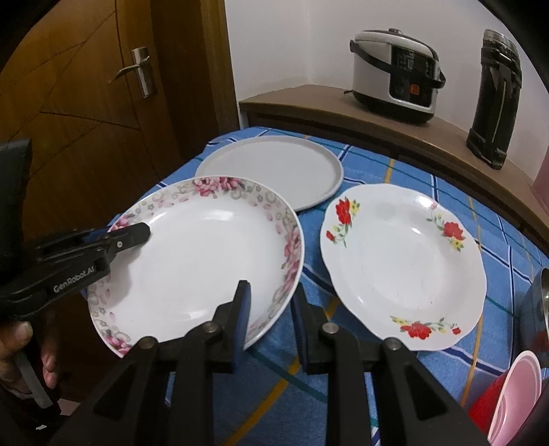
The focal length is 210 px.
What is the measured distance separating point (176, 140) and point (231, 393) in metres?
0.645

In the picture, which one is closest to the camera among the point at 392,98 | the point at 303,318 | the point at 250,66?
the point at 303,318

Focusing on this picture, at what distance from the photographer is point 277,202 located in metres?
0.164

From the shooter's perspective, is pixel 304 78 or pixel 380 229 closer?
pixel 380 229

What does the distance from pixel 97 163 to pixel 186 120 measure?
0.863 feet

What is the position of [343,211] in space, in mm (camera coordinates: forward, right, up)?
(185, 69, 21)

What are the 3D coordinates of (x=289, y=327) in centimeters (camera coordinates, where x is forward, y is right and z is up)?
(14.0, 1.5, -6.6)

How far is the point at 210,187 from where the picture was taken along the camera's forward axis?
194mm

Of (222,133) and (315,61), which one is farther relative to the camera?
(315,61)

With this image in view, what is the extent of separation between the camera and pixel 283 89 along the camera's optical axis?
53.9 cm

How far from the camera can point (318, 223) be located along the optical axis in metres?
0.207

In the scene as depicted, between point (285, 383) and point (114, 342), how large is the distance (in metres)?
0.116

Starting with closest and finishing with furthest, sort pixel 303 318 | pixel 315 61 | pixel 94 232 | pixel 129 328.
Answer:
1. pixel 303 318
2. pixel 129 328
3. pixel 94 232
4. pixel 315 61

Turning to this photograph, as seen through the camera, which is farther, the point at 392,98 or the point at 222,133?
the point at 222,133

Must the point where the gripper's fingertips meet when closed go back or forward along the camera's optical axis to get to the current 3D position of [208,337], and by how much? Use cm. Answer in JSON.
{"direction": "back", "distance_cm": 6.0}

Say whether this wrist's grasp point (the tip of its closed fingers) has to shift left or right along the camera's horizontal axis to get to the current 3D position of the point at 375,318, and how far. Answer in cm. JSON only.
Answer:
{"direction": "right", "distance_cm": 7.1}

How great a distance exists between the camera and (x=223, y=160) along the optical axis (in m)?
0.307

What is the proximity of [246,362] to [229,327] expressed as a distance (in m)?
0.068

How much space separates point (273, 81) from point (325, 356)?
653 mm

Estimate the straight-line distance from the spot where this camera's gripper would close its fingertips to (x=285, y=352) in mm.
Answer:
46

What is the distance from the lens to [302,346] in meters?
0.073

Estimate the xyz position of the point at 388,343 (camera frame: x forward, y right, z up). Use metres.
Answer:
(0.063, 0.046, -0.041)

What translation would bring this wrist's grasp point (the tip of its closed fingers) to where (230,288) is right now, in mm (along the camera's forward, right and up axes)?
(17, -28, -2)

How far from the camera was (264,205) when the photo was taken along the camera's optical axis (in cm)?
17.3

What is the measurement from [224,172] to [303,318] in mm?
247

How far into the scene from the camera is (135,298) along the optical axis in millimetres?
134

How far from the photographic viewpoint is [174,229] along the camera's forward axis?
0.182 m
